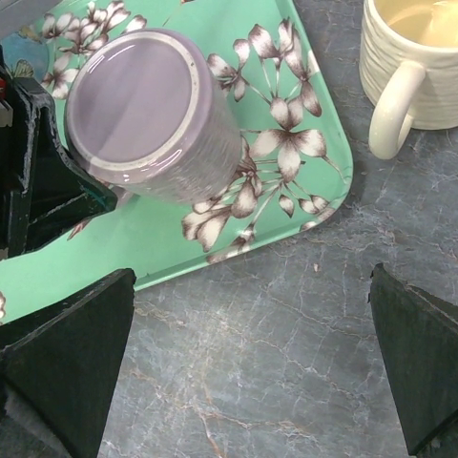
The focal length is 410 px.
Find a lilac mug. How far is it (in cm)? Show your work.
Pixel: (139, 105)
Edge pixels: (105, 45), (194, 203)
Apparent size = sqrt((194 - 105)^2 + (203 - 45)^2) = 181 px
Real size ≈ 11.7 cm
Depth = focal length * real size / apparent size = 410 * 11.7 / 181 = 26.5 cm
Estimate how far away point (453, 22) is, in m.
0.288
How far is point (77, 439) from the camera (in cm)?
10.2
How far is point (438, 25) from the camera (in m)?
0.291
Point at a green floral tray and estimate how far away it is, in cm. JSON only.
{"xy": [139, 243], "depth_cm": 32.5}
